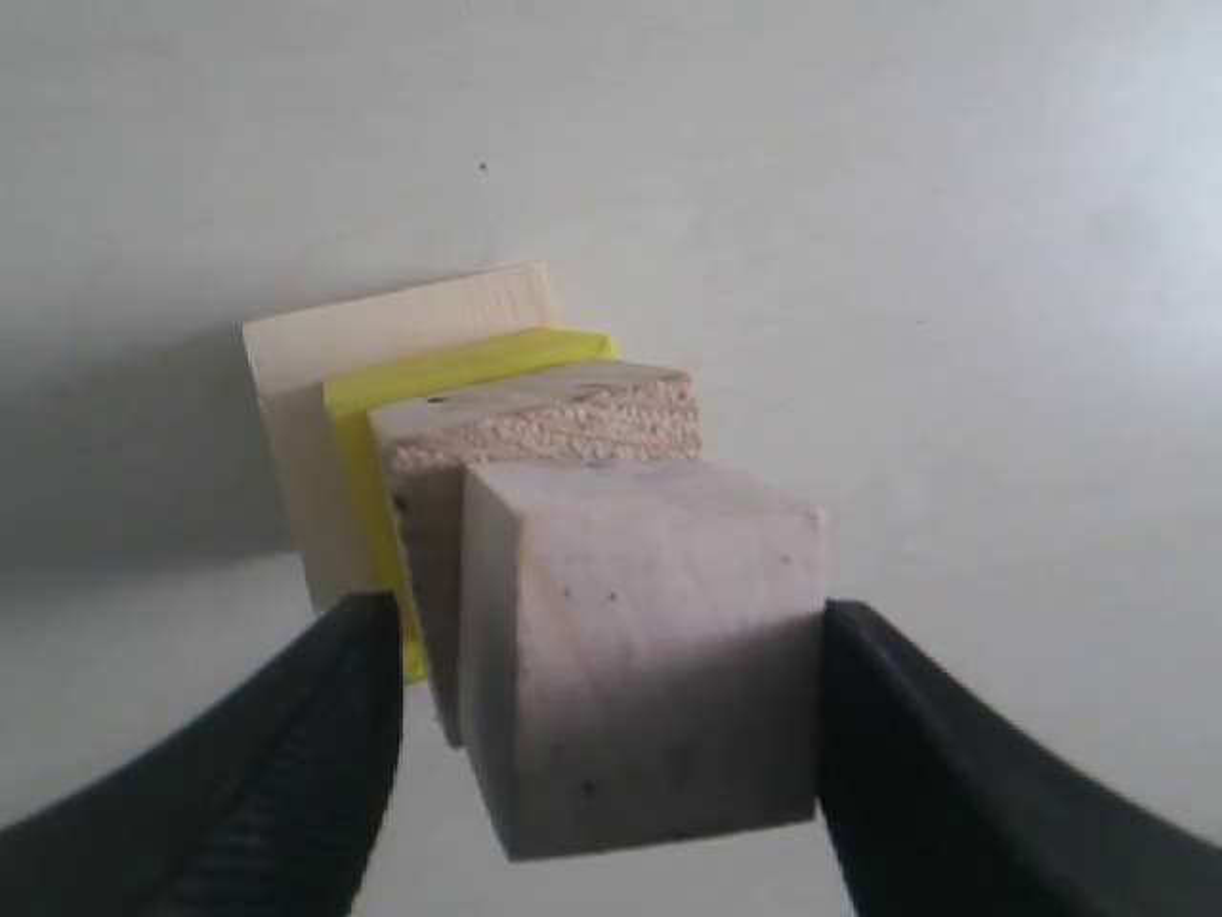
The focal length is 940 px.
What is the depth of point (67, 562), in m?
0.297
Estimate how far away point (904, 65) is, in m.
0.361
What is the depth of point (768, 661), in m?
0.113
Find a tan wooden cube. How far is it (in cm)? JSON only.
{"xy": [604, 409], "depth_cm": 14.7}
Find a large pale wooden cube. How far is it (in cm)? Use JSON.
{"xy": [642, 597], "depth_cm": 10.7}
